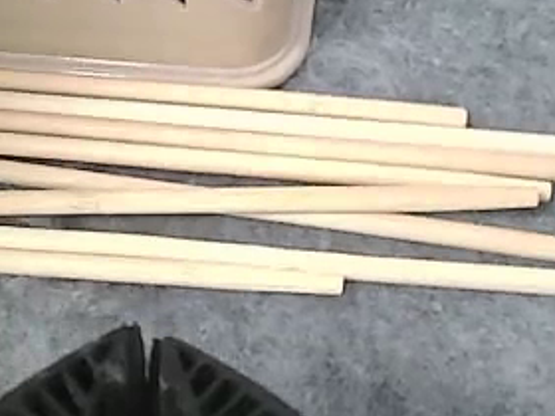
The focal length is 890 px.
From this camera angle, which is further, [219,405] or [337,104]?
[337,104]

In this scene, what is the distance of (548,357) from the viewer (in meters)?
0.185

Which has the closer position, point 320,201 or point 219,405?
point 219,405

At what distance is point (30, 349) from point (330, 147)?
7.9 cm

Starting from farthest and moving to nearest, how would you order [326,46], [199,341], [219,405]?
[326,46] → [199,341] → [219,405]

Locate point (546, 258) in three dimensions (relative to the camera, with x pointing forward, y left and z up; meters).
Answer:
(0.192, -0.056, -0.011)

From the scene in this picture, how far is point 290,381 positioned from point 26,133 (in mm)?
86

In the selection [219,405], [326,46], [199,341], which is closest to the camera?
[219,405]

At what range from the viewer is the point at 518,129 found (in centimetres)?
21.0

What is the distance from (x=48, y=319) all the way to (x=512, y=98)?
0.118m

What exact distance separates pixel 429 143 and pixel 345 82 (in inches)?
1.10

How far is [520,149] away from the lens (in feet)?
0.662

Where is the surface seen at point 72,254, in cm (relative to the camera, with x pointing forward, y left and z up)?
(19.3, 4.5, -1.0)

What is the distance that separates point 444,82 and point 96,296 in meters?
0.097

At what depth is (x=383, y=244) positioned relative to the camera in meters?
0.197

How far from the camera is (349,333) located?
187 mm

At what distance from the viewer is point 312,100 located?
208 millimetres

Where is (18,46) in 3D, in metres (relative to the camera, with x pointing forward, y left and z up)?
(0.214, 0.063, 0.039)

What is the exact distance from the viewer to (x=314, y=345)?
0.186 meters

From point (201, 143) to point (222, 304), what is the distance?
0.038 meters

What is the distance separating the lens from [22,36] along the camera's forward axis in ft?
0.690

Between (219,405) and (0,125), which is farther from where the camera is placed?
(0,125)

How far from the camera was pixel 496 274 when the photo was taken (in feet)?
0.624
